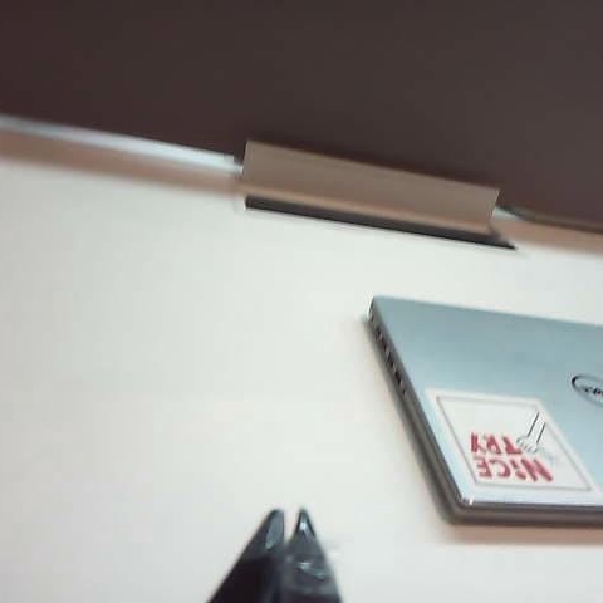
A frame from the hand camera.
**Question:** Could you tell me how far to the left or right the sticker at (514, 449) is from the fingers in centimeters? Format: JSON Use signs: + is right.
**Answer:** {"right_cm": 11.3}

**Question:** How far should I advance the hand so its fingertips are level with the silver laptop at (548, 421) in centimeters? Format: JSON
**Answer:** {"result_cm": 24.2}

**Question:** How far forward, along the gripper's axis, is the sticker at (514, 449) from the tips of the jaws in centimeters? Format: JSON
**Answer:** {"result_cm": 20.5}

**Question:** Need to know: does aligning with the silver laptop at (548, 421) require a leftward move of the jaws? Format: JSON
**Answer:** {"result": false}

